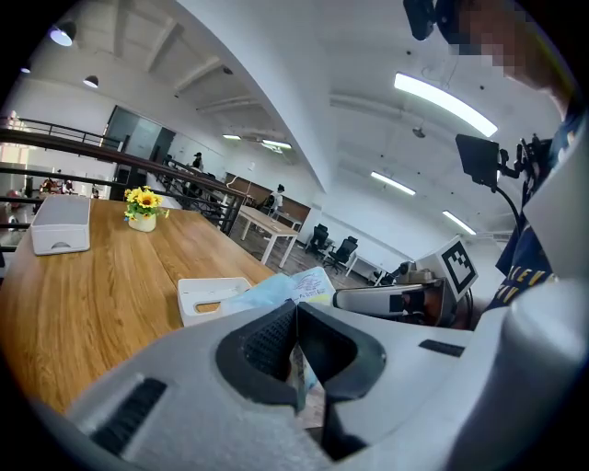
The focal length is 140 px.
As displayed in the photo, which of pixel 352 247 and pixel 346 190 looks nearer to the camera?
pixel 352 247

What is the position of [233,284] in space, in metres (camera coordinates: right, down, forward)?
(-0.205, 0.170, 0.434)

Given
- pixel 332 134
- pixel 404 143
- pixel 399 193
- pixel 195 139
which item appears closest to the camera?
pixel 404 143

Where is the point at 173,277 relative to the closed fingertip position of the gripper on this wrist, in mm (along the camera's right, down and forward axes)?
(-388, 82, 238)

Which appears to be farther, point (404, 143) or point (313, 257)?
point (313, 257)

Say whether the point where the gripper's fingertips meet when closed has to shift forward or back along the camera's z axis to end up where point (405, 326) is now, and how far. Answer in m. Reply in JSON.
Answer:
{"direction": "back", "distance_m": 0.057}

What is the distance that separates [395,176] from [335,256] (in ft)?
9.829

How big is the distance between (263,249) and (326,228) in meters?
1.969

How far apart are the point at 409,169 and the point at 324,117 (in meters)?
2.537

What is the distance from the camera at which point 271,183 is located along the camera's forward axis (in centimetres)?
532.3

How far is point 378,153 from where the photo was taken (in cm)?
295.8

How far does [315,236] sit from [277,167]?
317.5 centimetres

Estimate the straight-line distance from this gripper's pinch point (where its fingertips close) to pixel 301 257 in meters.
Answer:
3.785

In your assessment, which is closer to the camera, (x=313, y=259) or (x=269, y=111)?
(x=269, y=111)

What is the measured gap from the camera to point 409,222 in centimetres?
378.0

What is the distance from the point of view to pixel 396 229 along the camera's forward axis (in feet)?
12.957

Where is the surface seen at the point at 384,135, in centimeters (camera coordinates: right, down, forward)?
(194.8, -214.8, 231.9)

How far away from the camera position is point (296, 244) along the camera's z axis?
4.901 metres

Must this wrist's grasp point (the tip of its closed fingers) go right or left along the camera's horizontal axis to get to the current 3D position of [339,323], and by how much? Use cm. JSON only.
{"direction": "right", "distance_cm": 1.7}

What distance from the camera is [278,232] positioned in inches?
73.00

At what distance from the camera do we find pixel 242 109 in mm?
3492

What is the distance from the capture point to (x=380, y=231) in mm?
4137

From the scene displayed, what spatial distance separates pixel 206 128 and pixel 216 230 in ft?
23.388

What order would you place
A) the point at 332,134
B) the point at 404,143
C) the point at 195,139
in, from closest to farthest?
the point at 404,143 < the point at 332,134 < the point at 195,139

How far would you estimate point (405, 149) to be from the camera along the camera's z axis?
7.576 ft

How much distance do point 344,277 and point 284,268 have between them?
6.548 ft

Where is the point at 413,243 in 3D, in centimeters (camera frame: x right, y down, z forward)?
(391.9, 28.3, 373.7)
